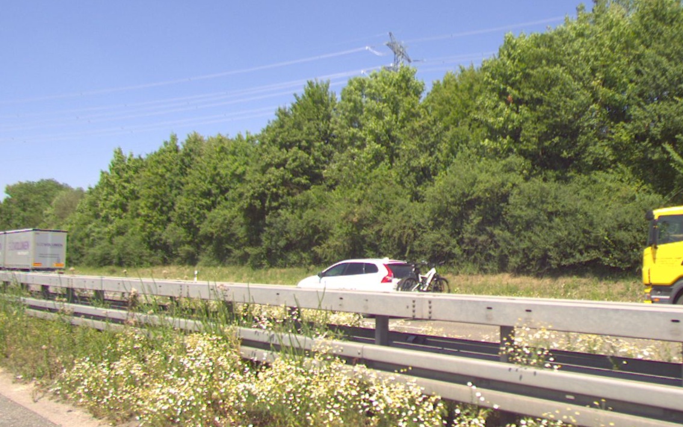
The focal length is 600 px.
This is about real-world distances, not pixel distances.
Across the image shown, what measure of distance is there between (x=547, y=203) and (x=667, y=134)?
7465 mm

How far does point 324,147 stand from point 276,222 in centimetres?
1007

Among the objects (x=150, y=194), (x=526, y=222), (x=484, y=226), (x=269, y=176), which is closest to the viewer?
(x=526, y=222)

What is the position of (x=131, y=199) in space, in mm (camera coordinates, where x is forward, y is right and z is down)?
(69821, -22712, -1438)

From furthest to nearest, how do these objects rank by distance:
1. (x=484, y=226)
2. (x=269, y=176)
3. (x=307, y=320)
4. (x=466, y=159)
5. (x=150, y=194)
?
(x=150, y=194), (x=269, y=176), (x=466, y=159), (x=484, y=226), (x=307, y=320)

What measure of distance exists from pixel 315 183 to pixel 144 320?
4179 cm

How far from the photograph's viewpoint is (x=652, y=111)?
84.2 feet

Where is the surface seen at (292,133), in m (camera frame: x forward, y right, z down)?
(47.29, -3.62, -5.92)

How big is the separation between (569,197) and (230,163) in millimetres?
32428

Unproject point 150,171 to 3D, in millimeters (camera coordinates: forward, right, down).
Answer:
(63613, -18810, -4033)

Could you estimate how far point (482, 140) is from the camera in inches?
1440

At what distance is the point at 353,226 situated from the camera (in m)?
38.6

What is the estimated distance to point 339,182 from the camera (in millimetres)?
53889

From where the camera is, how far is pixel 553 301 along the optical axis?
3976 mm

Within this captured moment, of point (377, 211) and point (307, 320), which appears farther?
point (377, 211)

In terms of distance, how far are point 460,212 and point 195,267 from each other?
3074 centimetres

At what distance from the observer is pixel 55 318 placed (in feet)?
32.6

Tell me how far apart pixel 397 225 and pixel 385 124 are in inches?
490

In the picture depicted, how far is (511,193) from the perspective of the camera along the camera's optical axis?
29.5 metres

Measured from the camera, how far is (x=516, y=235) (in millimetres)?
29718

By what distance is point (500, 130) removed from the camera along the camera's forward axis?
33.6 metres

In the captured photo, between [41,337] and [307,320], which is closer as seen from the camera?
[307,320]

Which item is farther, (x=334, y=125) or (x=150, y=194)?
(x=150, y=194)
